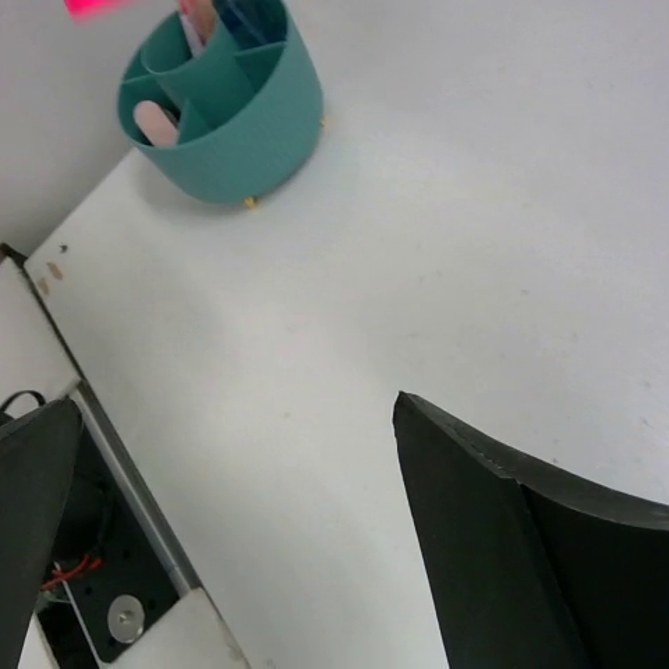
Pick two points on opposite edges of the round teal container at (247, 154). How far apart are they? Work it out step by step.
Real size ≈ 15.5 cm
Edge pixels: (119, 120), (320, 89)
Apparent size = √((320 - 119)² + (120 - 89)²) = 203 px
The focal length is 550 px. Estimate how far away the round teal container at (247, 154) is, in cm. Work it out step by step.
Depth = focal length × real size / apparent size = 550 × 15.5 / 203 = 42.0 cm
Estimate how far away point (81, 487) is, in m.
0.387
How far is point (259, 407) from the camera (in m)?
0.389
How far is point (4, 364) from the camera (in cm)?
52.4
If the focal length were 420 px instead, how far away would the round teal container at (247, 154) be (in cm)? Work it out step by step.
Depth = focal length × real size / apparent size = 420 × 15.5 / 203 = 32.1 cm
